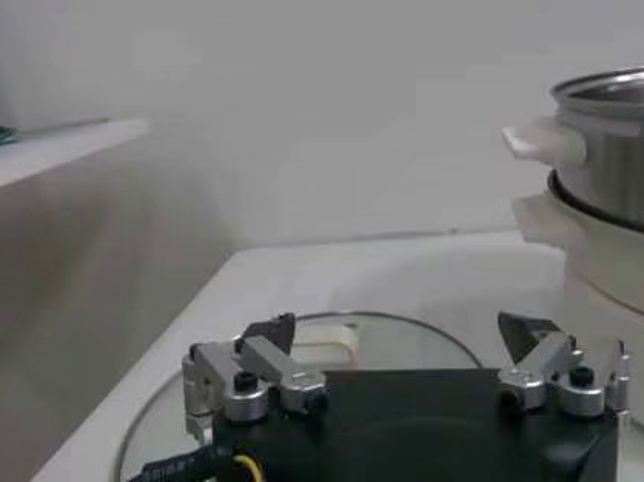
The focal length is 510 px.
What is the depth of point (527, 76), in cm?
64.6
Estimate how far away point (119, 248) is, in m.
0.78
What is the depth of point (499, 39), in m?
0.64
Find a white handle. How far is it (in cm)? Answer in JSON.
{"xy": [546, 142], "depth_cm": 33.0}
